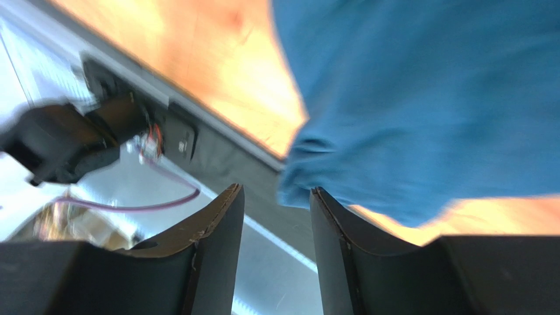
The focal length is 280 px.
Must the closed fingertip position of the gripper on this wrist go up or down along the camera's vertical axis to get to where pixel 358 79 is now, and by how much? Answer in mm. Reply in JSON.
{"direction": "up", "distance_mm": 73}

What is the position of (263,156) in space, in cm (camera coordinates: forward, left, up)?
(33.8, 1.5, 0.0)

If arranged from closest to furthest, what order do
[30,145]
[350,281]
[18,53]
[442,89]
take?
[350,281]
[442,89]
[30,145]
[18,53]

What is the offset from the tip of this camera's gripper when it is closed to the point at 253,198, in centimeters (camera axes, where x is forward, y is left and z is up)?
(24.4, 3.1, -4.2)

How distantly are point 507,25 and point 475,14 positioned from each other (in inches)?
0.70

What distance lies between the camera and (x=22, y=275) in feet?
0.105

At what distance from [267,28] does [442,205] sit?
0.205 m

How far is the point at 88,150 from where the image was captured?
0.303 m

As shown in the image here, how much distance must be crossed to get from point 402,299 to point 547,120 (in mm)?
208

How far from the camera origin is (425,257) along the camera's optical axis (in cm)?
3.6

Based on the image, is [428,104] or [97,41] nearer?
[428,104]

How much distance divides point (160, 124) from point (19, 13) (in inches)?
10.52

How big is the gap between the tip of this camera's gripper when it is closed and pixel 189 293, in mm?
91

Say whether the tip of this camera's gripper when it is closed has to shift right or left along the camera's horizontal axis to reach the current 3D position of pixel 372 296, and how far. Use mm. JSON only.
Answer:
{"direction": "right", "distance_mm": 20}

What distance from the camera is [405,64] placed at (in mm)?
191

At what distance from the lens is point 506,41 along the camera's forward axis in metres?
0.165

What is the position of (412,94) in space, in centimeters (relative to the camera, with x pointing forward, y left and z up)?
(19.5, -9.4, 4.3)

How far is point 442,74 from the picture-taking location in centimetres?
18.5

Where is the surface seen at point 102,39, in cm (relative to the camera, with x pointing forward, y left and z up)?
(35.3, 22.0, 14.9)

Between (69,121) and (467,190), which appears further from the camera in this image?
(69,121)

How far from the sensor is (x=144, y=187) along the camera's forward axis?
54.1 centimetres

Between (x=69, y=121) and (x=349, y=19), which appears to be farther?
(x=69, y=121)

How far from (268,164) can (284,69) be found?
12.4cm

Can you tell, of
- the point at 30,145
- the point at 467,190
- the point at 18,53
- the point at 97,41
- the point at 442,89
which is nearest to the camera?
the point at 442,89

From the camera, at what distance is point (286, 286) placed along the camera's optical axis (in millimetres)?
506

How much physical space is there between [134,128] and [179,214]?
0.230m

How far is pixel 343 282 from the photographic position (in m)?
0.066
